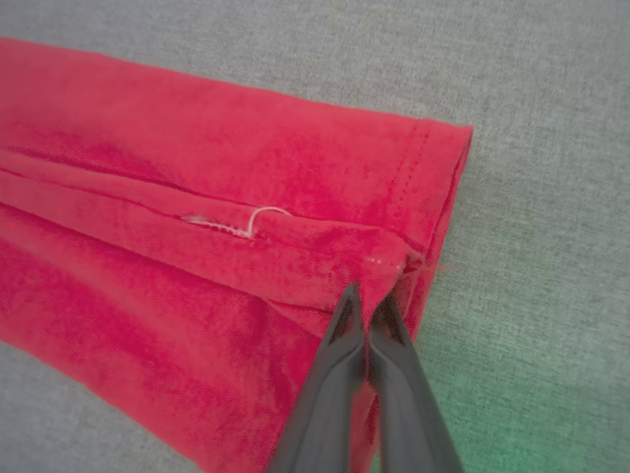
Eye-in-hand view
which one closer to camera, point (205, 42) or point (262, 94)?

point (262, 94)

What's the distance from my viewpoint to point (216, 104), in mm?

130 millimeters

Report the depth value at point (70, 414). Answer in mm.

125 millimeters

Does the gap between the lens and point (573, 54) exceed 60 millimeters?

yep

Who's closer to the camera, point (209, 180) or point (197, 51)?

point (209, 180)

